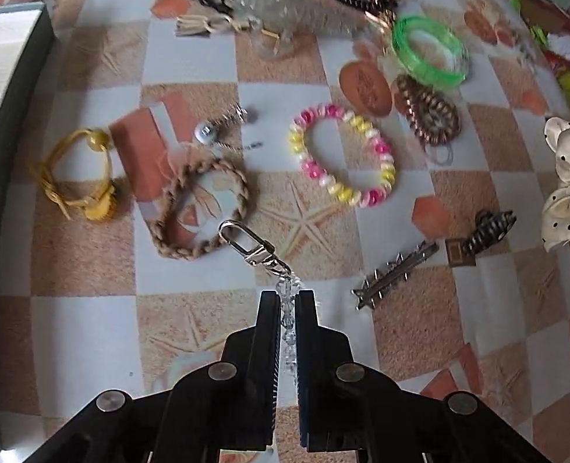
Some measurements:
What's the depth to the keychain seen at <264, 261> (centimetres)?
17.1cm
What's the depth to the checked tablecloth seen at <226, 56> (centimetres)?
22.5cm
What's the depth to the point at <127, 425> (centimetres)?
6.5cm
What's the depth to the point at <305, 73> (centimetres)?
23.5cm
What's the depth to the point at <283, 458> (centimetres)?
16.4cm
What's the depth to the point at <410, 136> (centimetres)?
23.9cm
